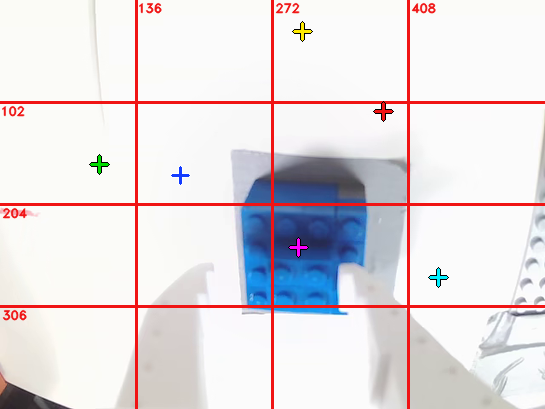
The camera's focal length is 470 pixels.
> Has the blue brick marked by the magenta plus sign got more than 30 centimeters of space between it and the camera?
No.
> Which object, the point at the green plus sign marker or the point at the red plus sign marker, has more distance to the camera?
The point at the green plus sign marker.
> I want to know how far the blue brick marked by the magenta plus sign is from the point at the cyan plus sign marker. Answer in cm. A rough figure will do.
Approx. 6 centimeters.
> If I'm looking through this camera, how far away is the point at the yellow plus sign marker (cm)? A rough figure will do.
Approx. 13 centimeters.
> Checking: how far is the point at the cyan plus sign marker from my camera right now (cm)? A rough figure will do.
Approx. 15 centimeters.
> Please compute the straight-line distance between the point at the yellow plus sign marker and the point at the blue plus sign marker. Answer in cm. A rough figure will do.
Approx. 6 centimeters.
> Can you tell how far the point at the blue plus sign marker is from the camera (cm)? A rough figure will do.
Approx. 16 centimeters.
